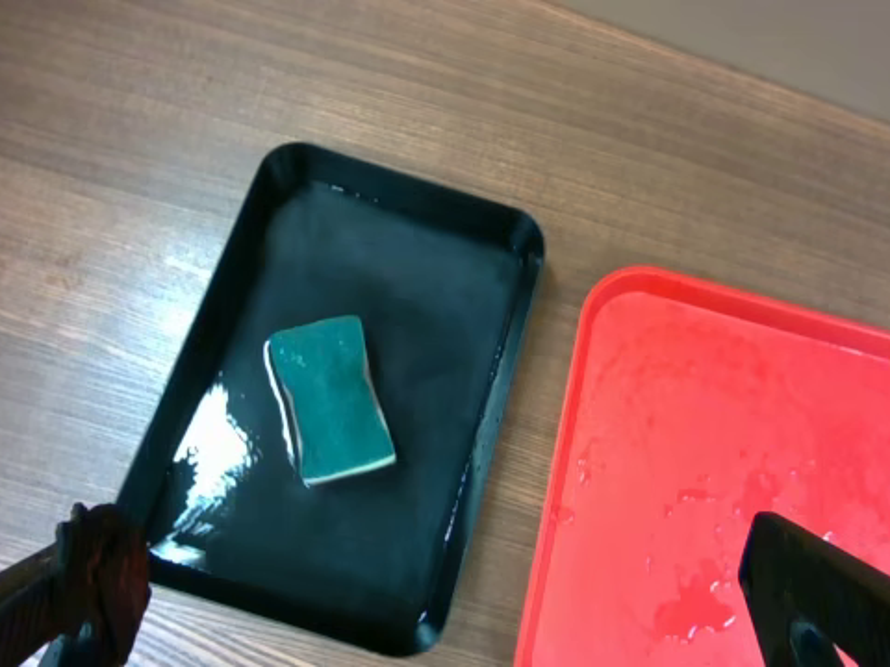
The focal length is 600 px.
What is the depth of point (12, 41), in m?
0.424
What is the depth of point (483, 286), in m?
0.405
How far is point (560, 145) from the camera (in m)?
0.445
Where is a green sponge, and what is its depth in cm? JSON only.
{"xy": [334, 419], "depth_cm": 34.2}
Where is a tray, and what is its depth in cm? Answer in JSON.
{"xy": [362, 241], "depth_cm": 40.5}
